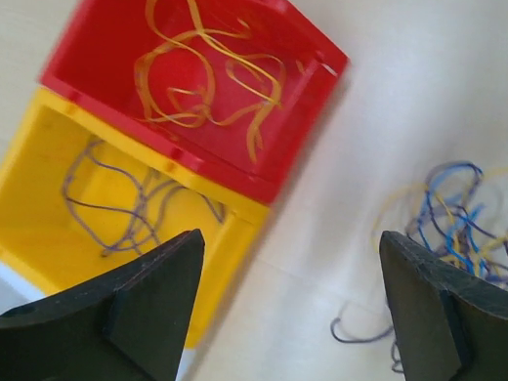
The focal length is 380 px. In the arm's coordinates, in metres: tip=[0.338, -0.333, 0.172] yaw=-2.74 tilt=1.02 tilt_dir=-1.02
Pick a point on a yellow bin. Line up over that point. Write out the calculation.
Yellow bin: at (36, 236)
Where the gripper would land: (341, 238)
Error right in the picture ≈ -0.233 m
Error up in the picture ≈ 0.002 m
Picture right, in the arm's axes = (cos(yaw), sin(yaw)) = (cos(-2.74), sin(-2.74)) = (-0.920, -0.391)
Picture up, in the arm's axes = (-sin(yaw), cos(yaw)) = (0.391, -0.920)
Move = error right · picture right + error up · picture up = -0.233 · (-0.920, -0.391) + 0.002 · (0.391, -0.920) = (0.215, 0.089) m
Goal = tip + move = (0.338, -0.333) + (0.215, 0.089) = (0.553, -0.244) m
Length of the move = √(0.215² + 0.089²) = 0.233 m
Lined up before moving (within 0.02 m)? 0.233 ≥ 0.02, so no
